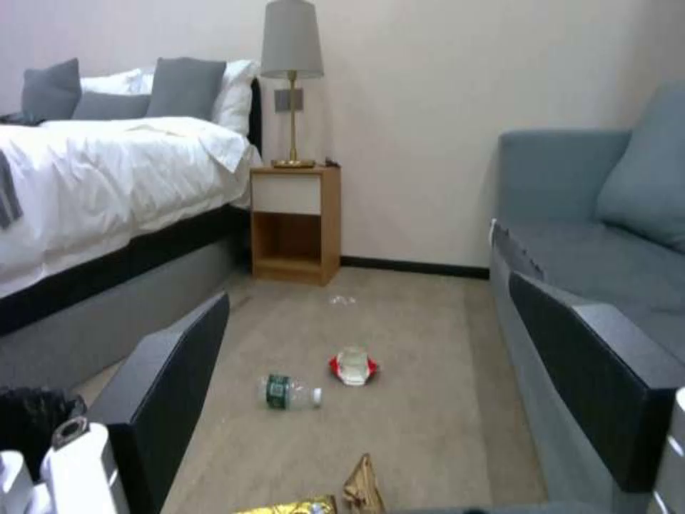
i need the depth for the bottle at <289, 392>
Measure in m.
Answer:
Around 0.95 m.
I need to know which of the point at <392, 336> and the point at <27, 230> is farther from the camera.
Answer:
Farther: the point at <392, 336>
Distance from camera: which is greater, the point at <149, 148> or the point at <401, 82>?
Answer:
Probably the point at <401, 82>.
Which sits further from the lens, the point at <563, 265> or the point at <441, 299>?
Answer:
Probably the point at <441, 299>.
